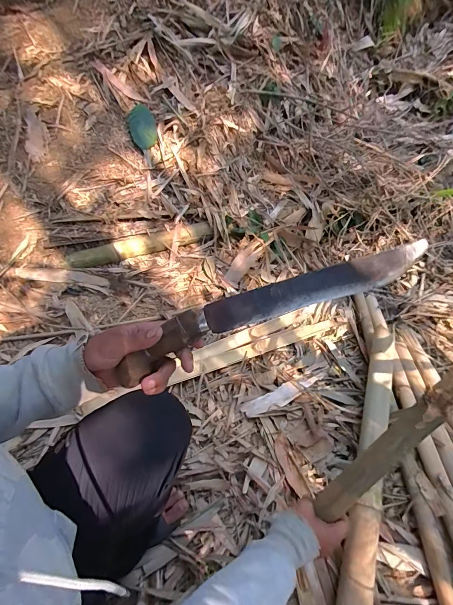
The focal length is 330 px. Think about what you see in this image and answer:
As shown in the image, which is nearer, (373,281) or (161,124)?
(373,281)

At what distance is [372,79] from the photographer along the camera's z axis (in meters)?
1.855

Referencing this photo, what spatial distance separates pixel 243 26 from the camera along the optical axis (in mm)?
1497

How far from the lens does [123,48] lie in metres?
1.318

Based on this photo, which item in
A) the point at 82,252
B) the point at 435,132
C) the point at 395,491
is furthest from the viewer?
the point at 435,132

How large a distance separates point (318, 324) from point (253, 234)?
0.418 meters

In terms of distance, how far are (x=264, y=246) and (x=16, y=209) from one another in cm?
85.9

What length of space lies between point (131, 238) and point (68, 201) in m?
0.242

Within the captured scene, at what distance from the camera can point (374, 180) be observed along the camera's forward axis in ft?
4.479

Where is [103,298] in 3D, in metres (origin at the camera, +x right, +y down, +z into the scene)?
(-0.413, -0.012, 1.098)

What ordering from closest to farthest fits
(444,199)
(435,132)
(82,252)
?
1. (82,252)
2. (444,199)
3. (435,132)

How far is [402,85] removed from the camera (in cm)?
195.7

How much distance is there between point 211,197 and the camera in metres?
1.281

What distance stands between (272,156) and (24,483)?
145.7 centimetres

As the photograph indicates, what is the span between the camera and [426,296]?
1.308m

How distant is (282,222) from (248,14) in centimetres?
101.9

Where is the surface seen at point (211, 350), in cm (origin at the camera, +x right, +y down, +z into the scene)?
(-4.7, 14.9, 102.8)

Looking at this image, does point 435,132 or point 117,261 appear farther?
point 435,132

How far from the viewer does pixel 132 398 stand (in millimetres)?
455

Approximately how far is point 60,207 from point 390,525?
1.296m

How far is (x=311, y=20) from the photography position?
1757 millimetres

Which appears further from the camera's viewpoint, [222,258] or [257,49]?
[257,49]

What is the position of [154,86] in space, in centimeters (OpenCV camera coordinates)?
(-30.0, -89.3, 136.2)
